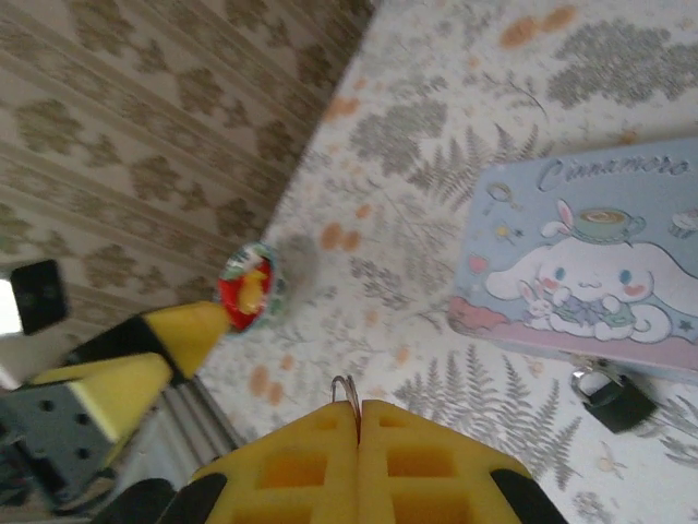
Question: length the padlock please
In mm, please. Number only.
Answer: 47

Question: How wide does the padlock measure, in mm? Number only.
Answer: 31

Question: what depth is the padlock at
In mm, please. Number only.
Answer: 256

